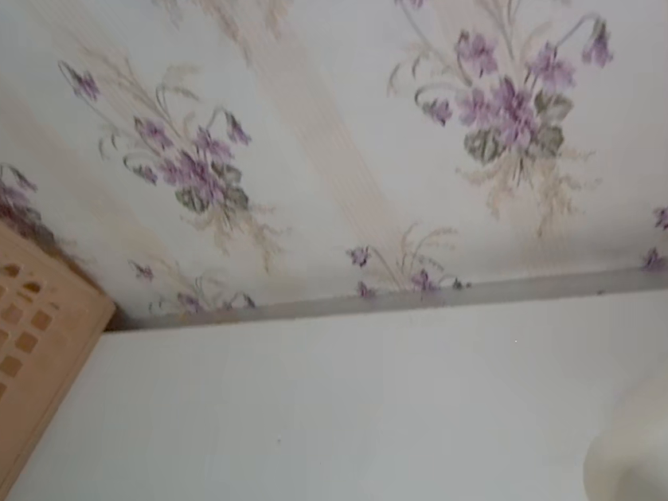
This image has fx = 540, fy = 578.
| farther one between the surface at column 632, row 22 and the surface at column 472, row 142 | surface at column 472, row 142 |
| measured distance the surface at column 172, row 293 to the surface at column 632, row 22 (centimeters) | 46 |
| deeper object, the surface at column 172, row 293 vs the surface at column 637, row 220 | surface at column 172, row 293 |
